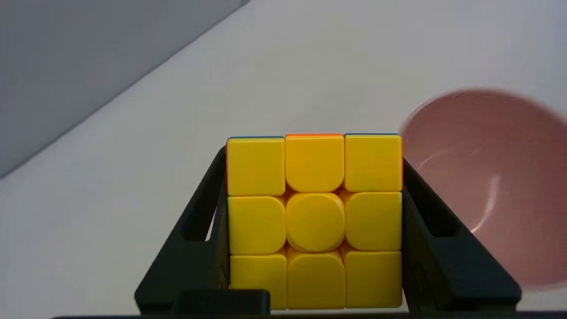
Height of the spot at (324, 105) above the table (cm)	0.0
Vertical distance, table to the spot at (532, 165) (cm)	4.3
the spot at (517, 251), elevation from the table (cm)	3.1
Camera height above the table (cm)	28.0
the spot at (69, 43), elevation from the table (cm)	8.3
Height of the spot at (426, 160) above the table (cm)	2.8
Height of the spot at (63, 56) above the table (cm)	7.5
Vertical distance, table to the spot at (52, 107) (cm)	3.7
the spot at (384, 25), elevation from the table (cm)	0.0
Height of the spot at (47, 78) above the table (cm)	6.5
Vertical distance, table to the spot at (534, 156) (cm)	4.7
